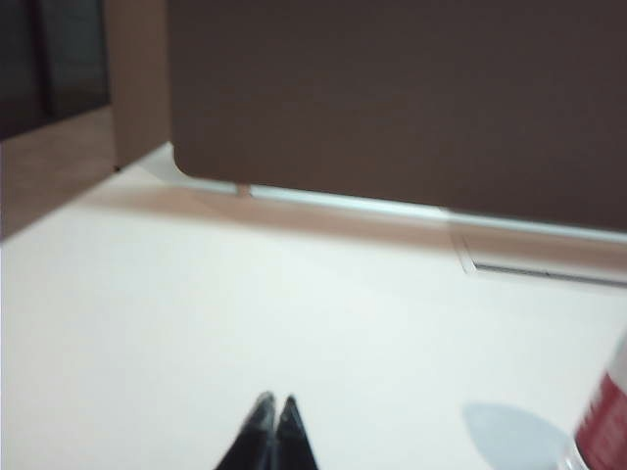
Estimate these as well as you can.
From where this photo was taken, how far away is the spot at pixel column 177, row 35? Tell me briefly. The distance from the camera to the spot at pixel column 177, row 35 is 54.6 centimeters.
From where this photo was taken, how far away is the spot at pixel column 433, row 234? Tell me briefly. The distance from the camera to the spot at pixel column 433, row 234 is 60.4 centimeters.
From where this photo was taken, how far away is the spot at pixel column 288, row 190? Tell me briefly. The distance from the camera to the spot at pixel column 288, row 190 is 64.7 centimeters.
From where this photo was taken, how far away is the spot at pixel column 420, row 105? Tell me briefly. The distance from the camera to the spot at pixel column 420, row 105 is 55.9 centimeters.
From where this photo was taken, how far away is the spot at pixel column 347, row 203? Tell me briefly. The distance from the camera to the spot at pixel column 347, row 203 is 65.8 centimeters.
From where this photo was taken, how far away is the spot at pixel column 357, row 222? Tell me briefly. The distance from the camera to the spot at pixel column 357, row 222 is 61.5 centimeters.
